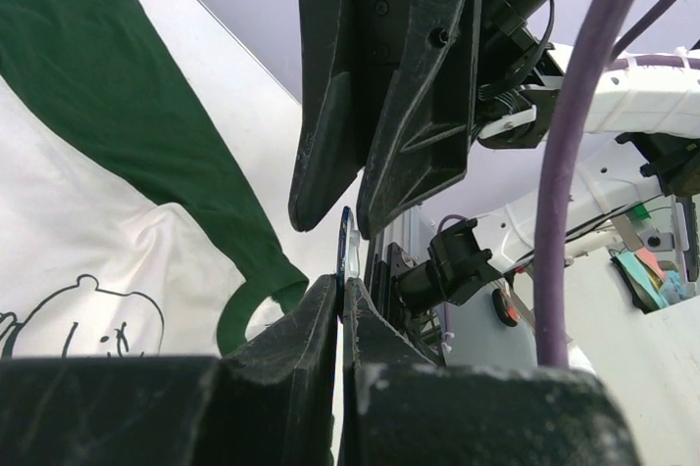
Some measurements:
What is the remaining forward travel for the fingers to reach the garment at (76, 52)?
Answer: 287 mm
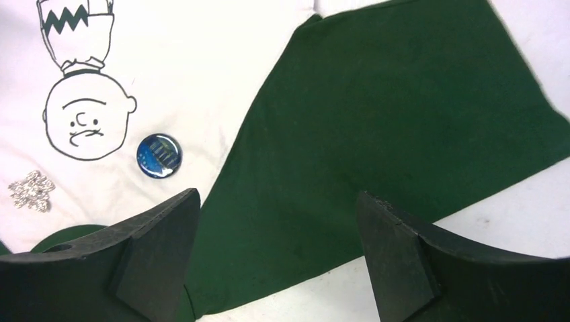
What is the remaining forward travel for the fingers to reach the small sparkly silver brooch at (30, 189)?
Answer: 89 mm
